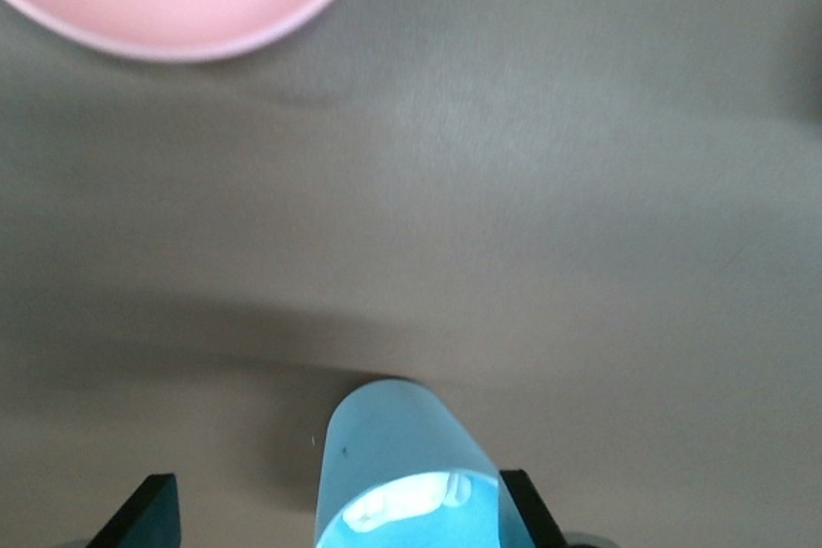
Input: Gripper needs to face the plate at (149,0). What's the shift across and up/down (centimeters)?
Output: 6.2cm to the left, 14.8cm up
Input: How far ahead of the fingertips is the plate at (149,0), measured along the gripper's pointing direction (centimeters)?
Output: 2.8cm
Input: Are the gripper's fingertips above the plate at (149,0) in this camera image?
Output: no
